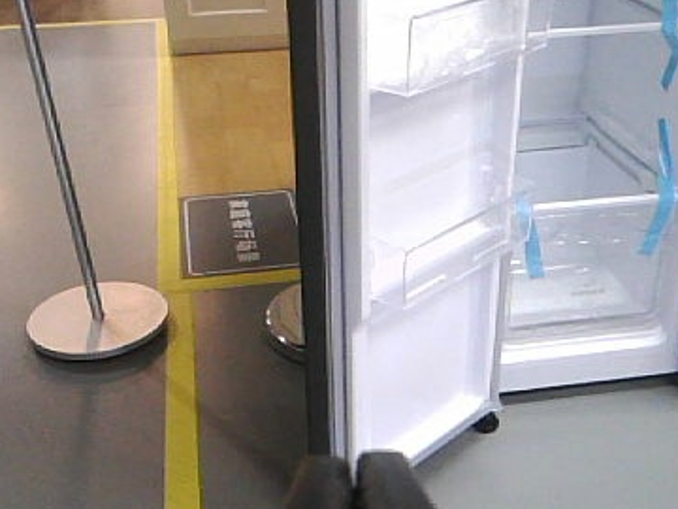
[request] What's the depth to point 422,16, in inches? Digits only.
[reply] 38.0
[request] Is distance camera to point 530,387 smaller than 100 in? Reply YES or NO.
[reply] YES
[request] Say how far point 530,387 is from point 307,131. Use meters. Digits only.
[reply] 0.758
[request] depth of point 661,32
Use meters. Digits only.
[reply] 1.490
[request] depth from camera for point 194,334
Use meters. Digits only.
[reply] 1.837
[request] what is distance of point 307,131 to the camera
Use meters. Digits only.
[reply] 1.045
